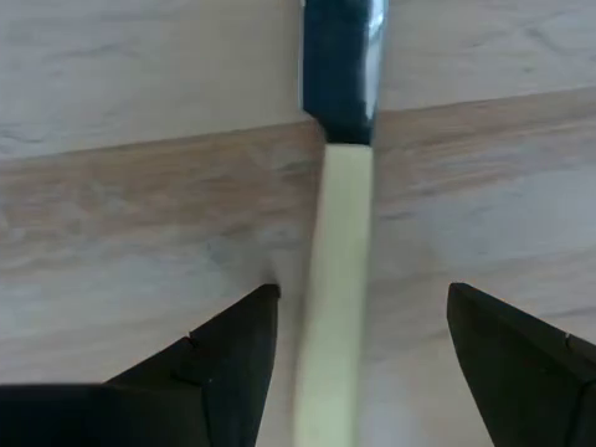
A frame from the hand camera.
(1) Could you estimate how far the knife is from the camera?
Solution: 7.6 cm
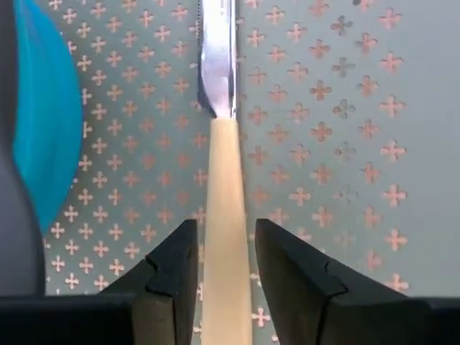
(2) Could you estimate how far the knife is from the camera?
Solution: 11.2 cm
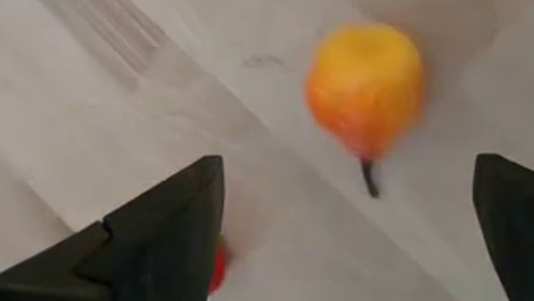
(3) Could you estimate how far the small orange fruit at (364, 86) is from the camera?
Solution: 12.7 cm
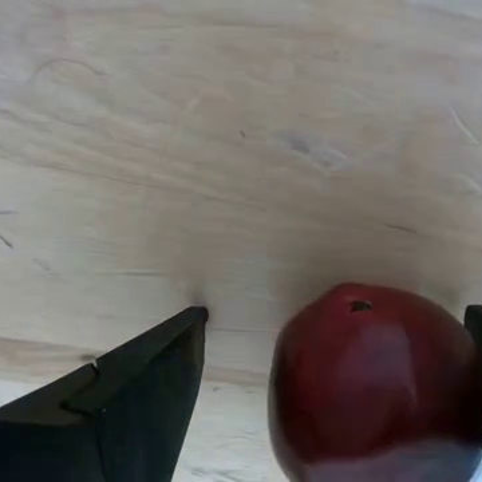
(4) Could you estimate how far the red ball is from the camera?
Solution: 8.3 cm
